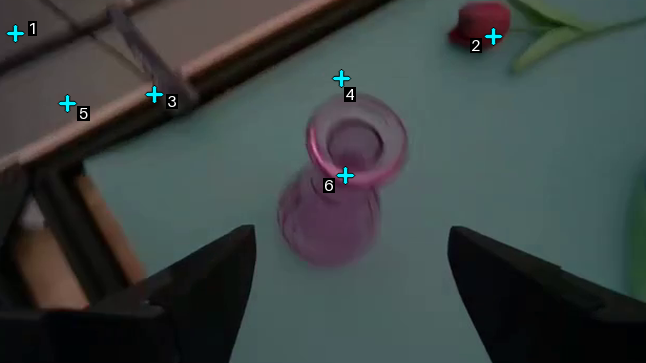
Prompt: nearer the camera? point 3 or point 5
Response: Point 3

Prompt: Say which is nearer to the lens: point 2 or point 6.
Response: Point 6

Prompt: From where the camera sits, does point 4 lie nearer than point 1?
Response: Yep

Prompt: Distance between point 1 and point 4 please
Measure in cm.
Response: About 157.0 centimeters

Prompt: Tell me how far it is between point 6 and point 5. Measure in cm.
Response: About 141.0 centimeters

